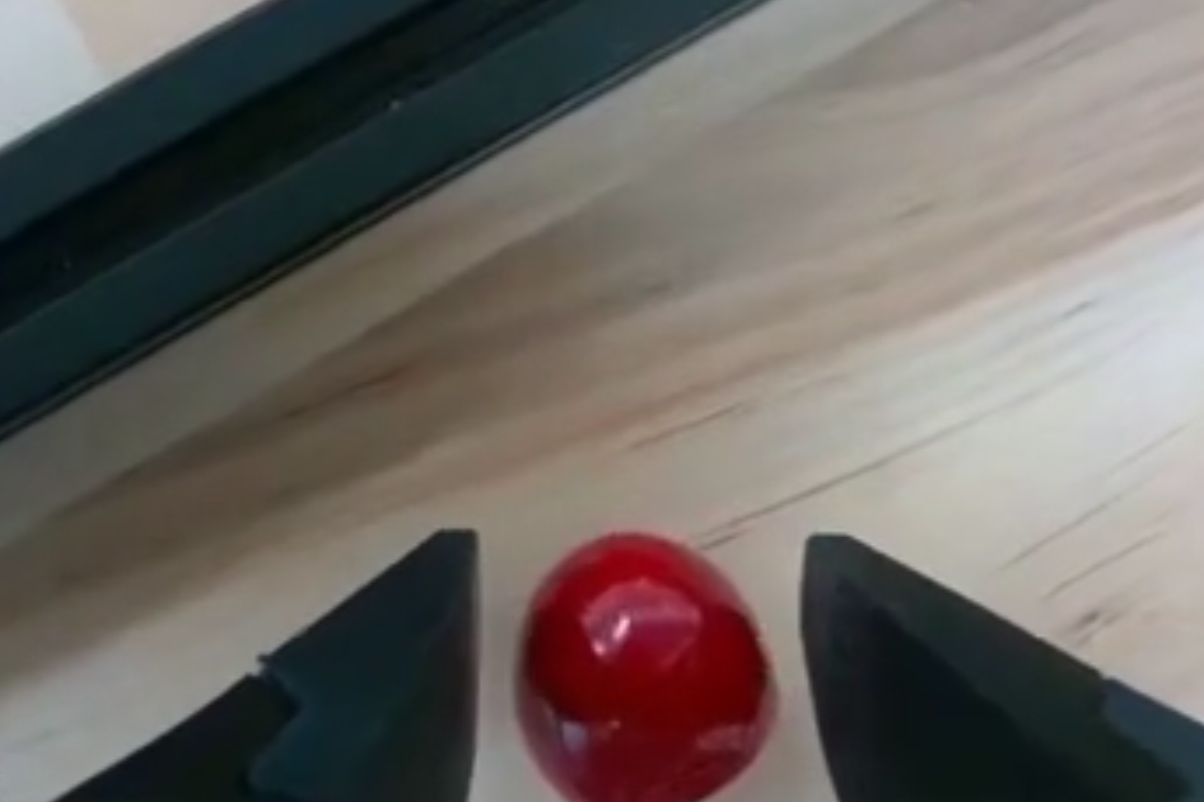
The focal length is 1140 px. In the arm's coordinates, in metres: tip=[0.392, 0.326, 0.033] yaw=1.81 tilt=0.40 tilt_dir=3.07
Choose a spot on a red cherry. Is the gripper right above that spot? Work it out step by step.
Red cherry: pixel (645, 677)
Spot straight below the gripper: (646, 580)
Error right in the picture: about -0.001 m
Error up in the picture: about -0.008 m
Picture right, in the arm's axes = (cos(yaw), sin(yaw)) = (cos(1.81), sin(1.81)) = (-0.237, 0.972)
Picture up, in the arm's axes = (-sin(yaw), cos(yaw)) = (-0.972, -0.237)
Move = error right * picture right + error up * picture up = -0.001 * (-0.237, 0.972) + (-0.008) * (-0.972, -0.237) = (0.008, 0.001) m
Goal = tip + move = (0.392, 0.326) + (0.008, 0.001) = (0.400, 0.327) m
Length of the move = sqrt(0.008^2 + 0.001^2) = 0.008 m
Lined up (within 0.02 m)? 0.008 < 0.02, so yes
